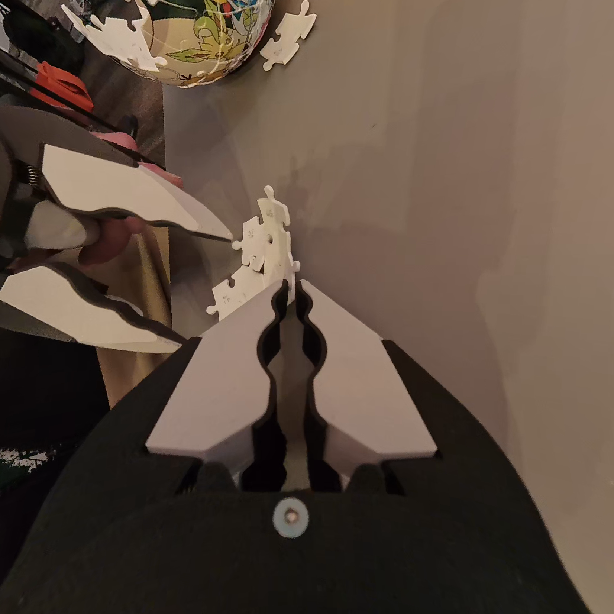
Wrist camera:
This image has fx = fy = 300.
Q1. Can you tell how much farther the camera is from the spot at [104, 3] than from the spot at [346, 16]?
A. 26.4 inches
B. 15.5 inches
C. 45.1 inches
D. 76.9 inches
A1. D

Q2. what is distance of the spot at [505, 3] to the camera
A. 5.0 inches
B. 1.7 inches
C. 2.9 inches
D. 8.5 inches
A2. A

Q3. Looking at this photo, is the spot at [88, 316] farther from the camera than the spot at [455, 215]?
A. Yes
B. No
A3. A

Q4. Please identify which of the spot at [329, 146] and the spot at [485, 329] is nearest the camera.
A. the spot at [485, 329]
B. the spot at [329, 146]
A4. A

